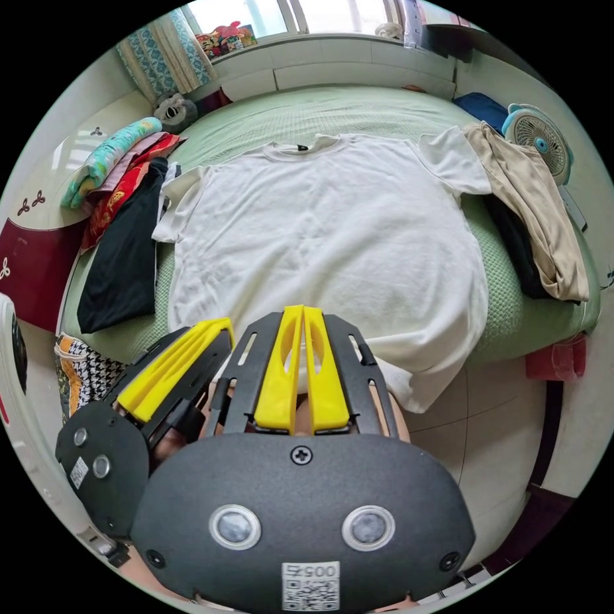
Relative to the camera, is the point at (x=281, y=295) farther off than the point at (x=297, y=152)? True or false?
false
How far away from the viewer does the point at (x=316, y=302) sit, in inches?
Estimated at 8.8 in.
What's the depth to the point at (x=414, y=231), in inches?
8.6 in from the camera.
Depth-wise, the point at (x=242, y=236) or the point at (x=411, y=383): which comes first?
The point at (x=411, y=383) is nearer.
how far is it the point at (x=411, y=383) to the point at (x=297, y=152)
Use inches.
About 18.7 in.
